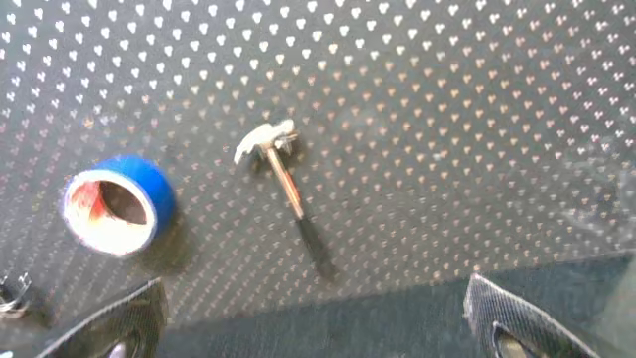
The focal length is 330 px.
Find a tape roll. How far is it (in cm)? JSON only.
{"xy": [117, 199], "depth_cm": 36.6}
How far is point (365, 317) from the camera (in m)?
0.40
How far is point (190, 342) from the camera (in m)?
0.42
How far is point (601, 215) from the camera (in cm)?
38.6
